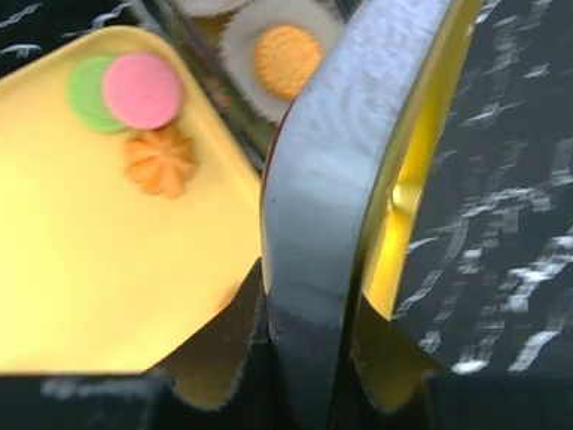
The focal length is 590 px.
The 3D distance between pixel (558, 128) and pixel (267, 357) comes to 45.3cm.
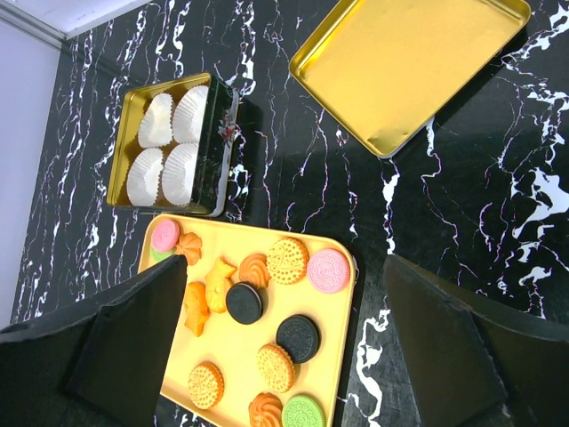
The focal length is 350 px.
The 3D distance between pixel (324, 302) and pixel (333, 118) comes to 19.5cm.
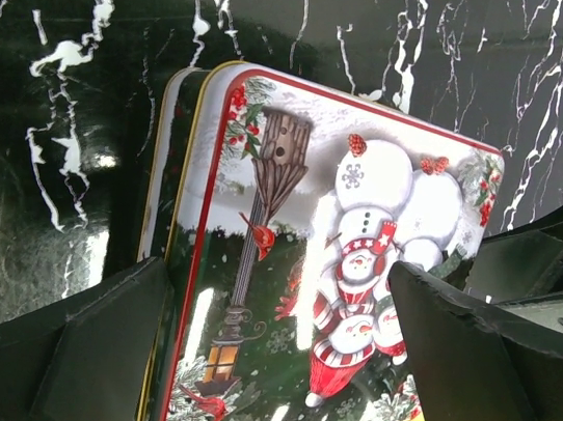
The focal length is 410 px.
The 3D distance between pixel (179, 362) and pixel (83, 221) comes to 7.6cm.
